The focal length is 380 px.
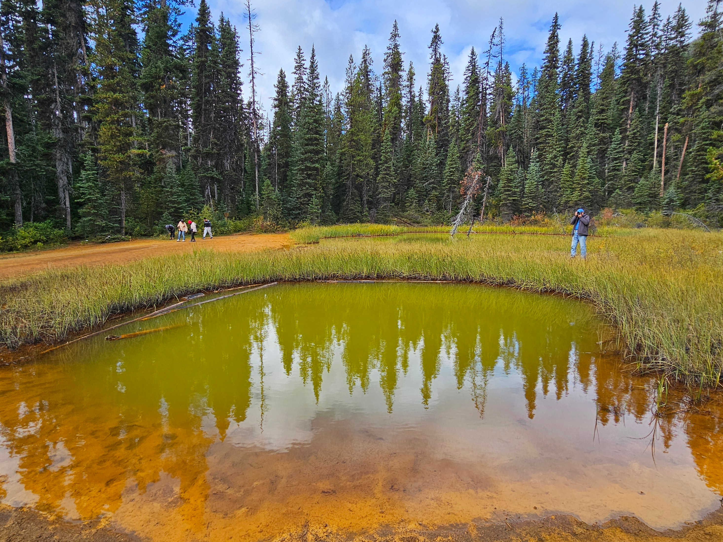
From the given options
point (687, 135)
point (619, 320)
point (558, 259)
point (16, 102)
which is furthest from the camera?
point (687, 135)

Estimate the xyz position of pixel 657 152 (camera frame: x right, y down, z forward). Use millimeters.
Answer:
(31514, -12686, 41769)

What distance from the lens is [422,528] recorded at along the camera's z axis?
2599 mm

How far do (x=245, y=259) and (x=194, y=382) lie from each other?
7665 millimetres

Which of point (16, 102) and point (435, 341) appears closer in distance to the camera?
point (435, 341)

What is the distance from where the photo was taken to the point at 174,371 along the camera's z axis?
219 inches

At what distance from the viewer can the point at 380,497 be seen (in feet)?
9.69

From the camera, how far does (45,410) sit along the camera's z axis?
4.26m

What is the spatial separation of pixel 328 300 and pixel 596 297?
648cm

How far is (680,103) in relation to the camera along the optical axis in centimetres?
3866

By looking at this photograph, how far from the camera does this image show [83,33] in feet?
77.4

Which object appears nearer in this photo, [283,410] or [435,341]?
[283,410]

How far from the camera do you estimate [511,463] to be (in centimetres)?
344

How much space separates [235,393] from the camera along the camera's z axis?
4.95 meters

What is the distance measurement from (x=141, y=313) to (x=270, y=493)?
278 inches

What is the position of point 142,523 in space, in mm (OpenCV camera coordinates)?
(-1532, 1763, 2611)

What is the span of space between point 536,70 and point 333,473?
69.8m

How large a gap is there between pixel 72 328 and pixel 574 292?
11.3m

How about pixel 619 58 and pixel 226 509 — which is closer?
pixel 226 509

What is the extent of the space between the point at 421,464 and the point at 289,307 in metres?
6.62

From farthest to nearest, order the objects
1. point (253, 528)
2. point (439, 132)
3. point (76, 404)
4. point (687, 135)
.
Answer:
1. point (439, 132)
2. point (687, 135)
3. point (76, 404)
4. point (253, 528)

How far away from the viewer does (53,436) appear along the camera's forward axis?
374 cm

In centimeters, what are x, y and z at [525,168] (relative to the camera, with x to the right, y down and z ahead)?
(2108, -1329, 5016)
